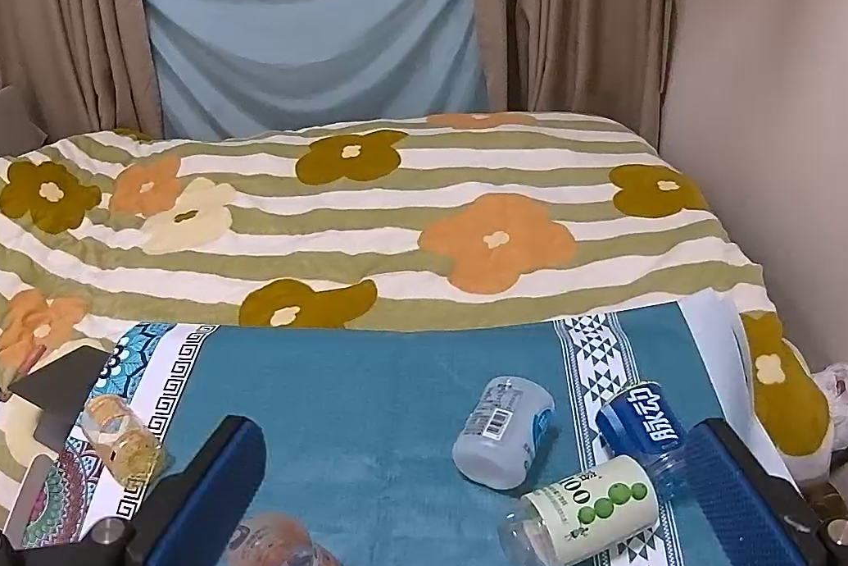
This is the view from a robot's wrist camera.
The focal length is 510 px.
### Does a 8.8 cm opening suffice to grasp the bottle at x=494, y=451 across its width?
Yes.

### Figure out the length of the bottle at x=494, y=451. (Unit: centimeters)
The longest side of the bottle at x=494, y=451 is approximately 8.9 cm.

### Is the flowered striped blanket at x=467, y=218 or is the white-and-green label the farther one from the camera?
Of the flowered striped blanket and the white-and-green label, the one with the larger depth is the flowered striped blanket.

